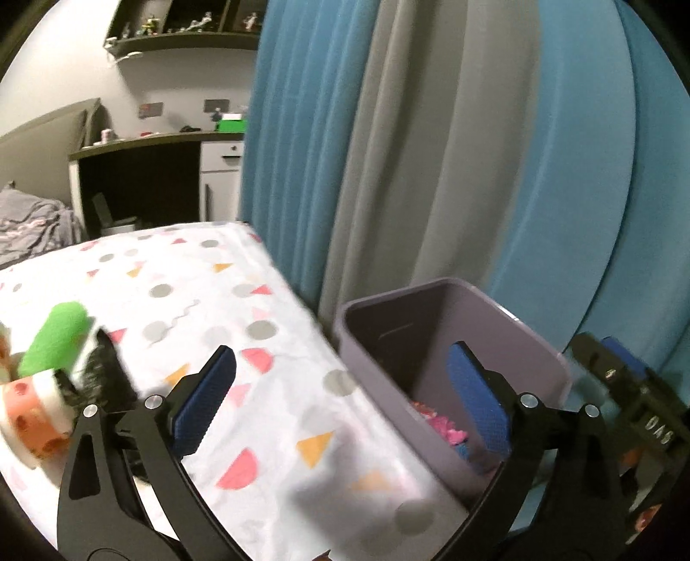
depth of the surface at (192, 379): 0.078 m
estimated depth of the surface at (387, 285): 0.436 m
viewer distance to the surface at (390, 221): 0.393 m
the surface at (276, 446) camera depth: 0.160 m
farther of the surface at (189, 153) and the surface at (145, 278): the surface at (189, 153)
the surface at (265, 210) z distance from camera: 0.876 m
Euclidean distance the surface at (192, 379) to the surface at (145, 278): 0.308 m
